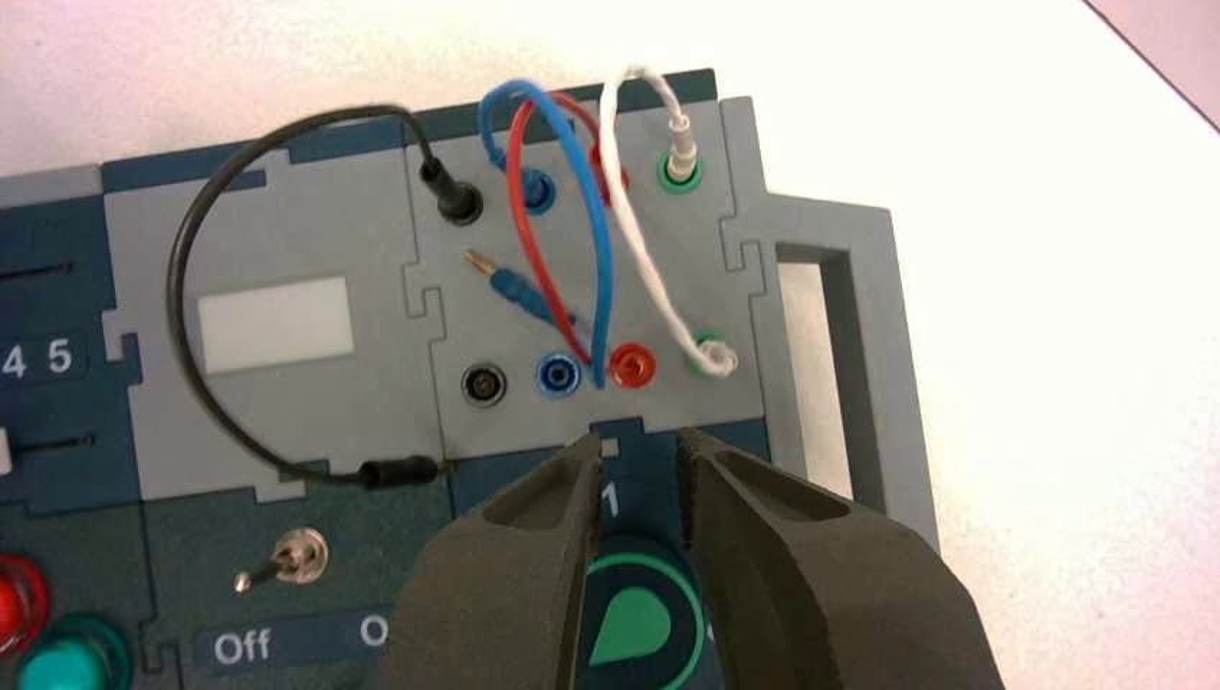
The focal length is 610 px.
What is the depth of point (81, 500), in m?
0.19
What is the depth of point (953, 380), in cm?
26.9
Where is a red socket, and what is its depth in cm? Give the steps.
Location: (632, 364)
Opposite edges: (633, 342), (633, 388)
Apparent span = 388 − 342 = 46 px
True span ≈ 1.4 cm
Depth = focal length × true span / apparent span = 610 × 1.4 / 46 = 18.6 cm
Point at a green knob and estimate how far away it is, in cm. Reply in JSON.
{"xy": [632, 618], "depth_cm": 16.5}
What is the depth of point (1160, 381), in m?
0.27
